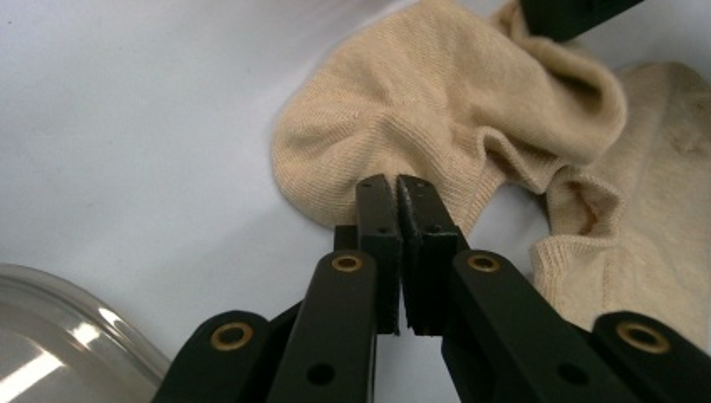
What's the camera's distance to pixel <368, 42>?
The camera is separated from pixel <368, 42> by 12.0 cm.
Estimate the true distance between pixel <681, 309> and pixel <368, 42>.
Between pixel <681, 309> and pixel <368, 42>, the distance is 14.5 cm.
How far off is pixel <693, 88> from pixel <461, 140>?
The segment joining pixel <461, 140> and pixel <693, 88> has a length of 14.2 cm.
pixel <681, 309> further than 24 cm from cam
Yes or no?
No
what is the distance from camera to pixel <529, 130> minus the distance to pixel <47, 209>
The depth gap between pixel <47, 209> and the farther pixel <529, 130> is 2.4 cm.
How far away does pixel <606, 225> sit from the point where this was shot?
Measured from the camera, pixel <606, 225> is 11.1 cm away.
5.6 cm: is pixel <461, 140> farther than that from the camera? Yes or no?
Yes
